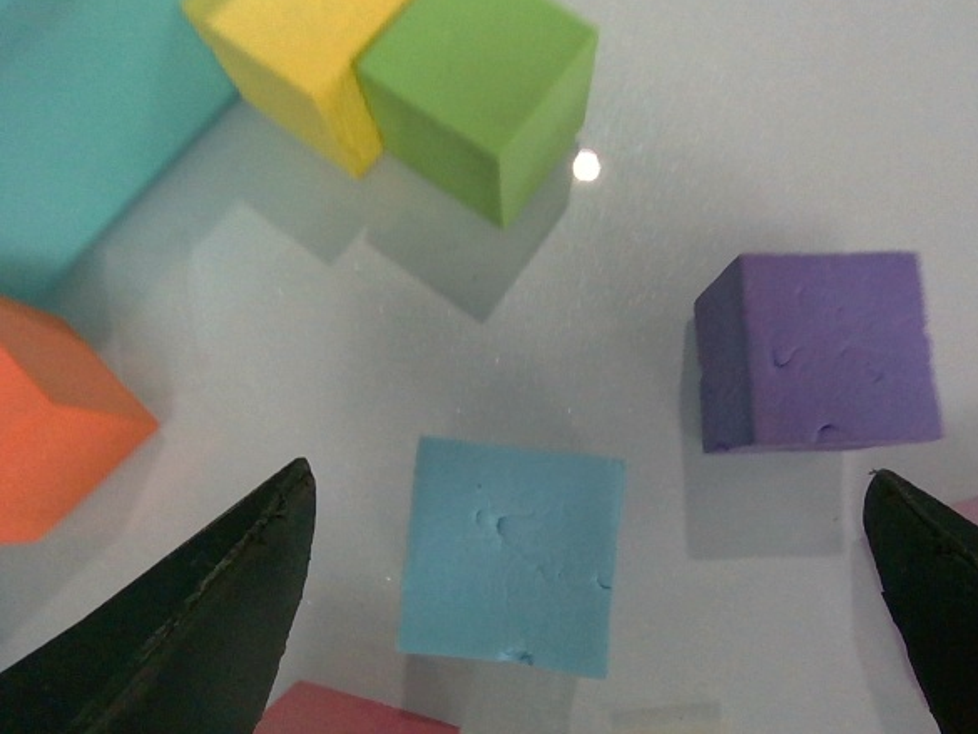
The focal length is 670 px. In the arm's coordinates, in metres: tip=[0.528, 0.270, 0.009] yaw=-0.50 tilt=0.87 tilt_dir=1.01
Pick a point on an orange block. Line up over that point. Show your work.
Orange block: pixel (72, 420)
Where the gripper would land: (542, 524)
Gap right in the image ≈ -0.137 m
Gap up in the image ≈ 0.028 m
Image right, in the arm's axes = (cos(yaw), sin(yaw)) = (cos(-0.50), sin(-0.50)) = (0.878, -0.479)
Image up, in the arm's axes = (-sin(yaw), cos(yaw)) = (0.479, 0.878)
Move = gap right * image right + gap up * image up = -0.137 * (0.878, -0.479) + 0.028 * (0.479, 0.878) = (-0.107, 0.090) m
Goal = tip + move = (0.528, 0.270) + (-0.107, 0.090) = (0.421, 0.360) m
Length of the move = sqrt((-0.107)^2 + 0.090^2) = 0.140 m
Lined up before moving (within 0.02 m)? 0.140 >= 0.02, so no
